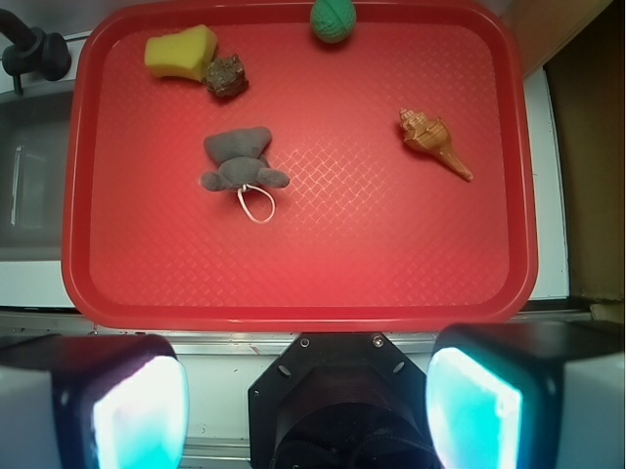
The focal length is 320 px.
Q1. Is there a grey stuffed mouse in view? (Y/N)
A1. Y.

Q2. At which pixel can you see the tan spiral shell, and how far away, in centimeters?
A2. (x=435, y=143), 28.5 centimetres

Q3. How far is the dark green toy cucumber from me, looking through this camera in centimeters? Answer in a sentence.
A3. I don't see a dark green toy cucumber.

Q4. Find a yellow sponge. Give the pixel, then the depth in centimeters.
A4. (x=179, y=51), 29.2 centimetres

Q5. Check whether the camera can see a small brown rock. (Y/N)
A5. Y.

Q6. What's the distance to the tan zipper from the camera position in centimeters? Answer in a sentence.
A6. I don't see any tan zipper in this image.

